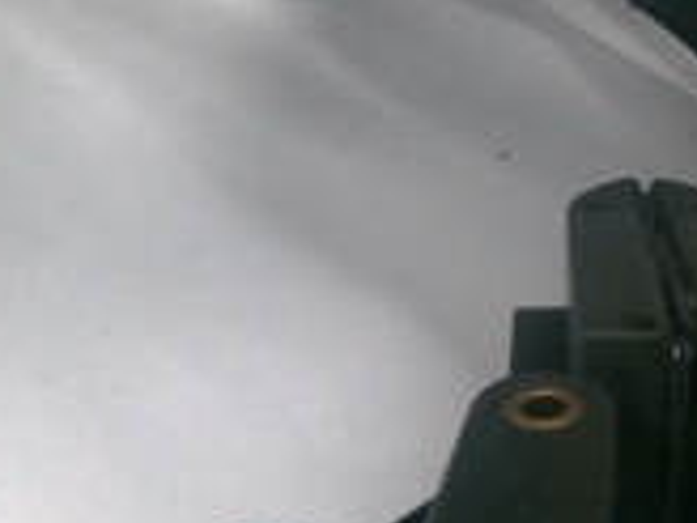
I'd like the distance from the camera to the spot at pixel (308, 180). Answer in m. Leave out the unit.
0.138
What's the 3D distance the spot at pixel (669, 74) to the spot at pixel (214, 214)? Answer in m. Leave out the unit.
0.070
The spot at pixel (214, 214): less than 0.06 meters from camera?
no
How far does the spot at pixel (363, 465) sit from the spot at pixel (308, 180)? Answer in m. Leave out the unit.
0.043
